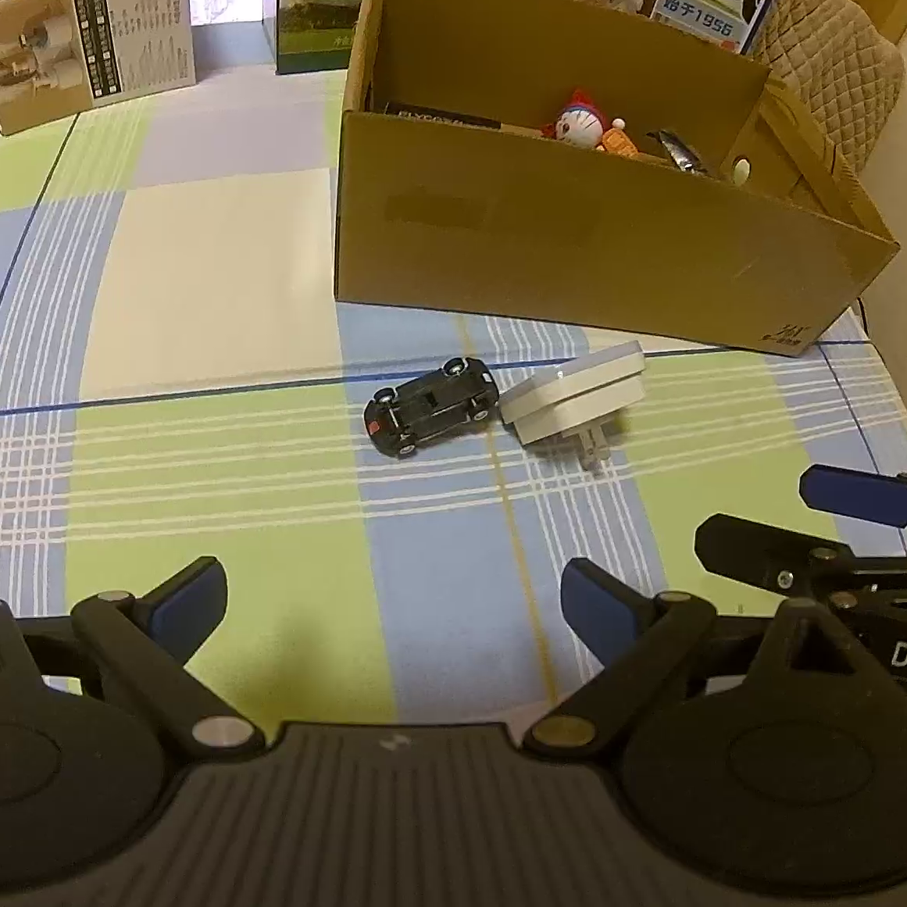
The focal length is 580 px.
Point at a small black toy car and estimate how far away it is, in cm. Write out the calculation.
Location: (430, 416)
Edges: (368, 434), (491, 377)
Apparent span = √((491 - 368)² + (434 - 377)²) = 136 px
Actual span ≈ 6.7 cm
Depth = focal length × actual span / apparent span = 580 × 6.7 / 136 = 28.6 cm
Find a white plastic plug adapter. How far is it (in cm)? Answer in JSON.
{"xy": [576, 404], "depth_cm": 25.1}
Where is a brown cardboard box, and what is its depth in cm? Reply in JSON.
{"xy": [567, 256], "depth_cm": 28.5}
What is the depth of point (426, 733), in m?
0.061
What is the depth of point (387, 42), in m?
0.366
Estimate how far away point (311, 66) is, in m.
0.441
